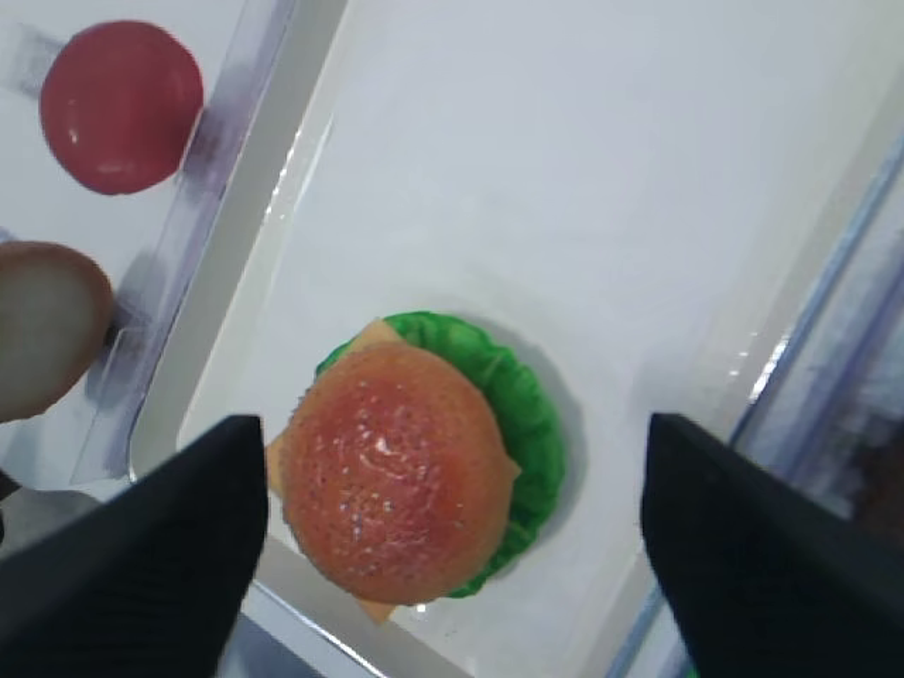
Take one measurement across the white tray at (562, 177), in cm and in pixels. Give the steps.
Physical size: about 24.0 cm
Edges: (273, 197), (749, 393)
Size in the image = sqrt((749 - 273)^2 + (393 - 197)^2) = 515 px
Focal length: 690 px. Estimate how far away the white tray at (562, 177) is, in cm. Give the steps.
Depth = focal length * physical size / size in the image = 690 * 24.0 / 515 = 32.2 cm
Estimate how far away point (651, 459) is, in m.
0.116
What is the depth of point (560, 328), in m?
0.297
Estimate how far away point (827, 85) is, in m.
0.257
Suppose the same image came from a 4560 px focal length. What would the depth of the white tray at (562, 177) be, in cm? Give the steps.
Depth = focal length * physical size / size in the image = 4560 * 24.0 / 515 = 212.5 cm
